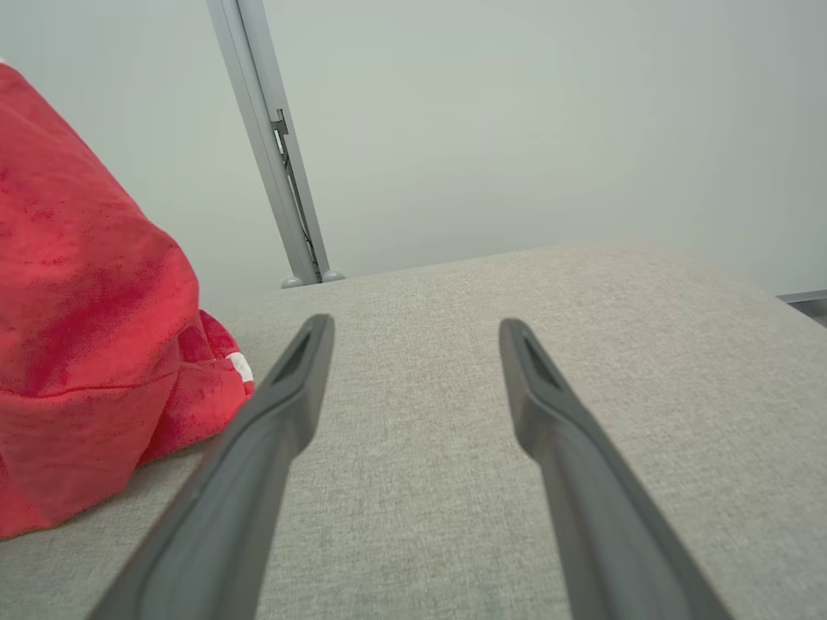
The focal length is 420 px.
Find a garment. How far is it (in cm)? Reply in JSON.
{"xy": [53, 368], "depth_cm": 17.7}
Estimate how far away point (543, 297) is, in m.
0.335
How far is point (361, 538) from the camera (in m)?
0.181
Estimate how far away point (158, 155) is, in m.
0.599
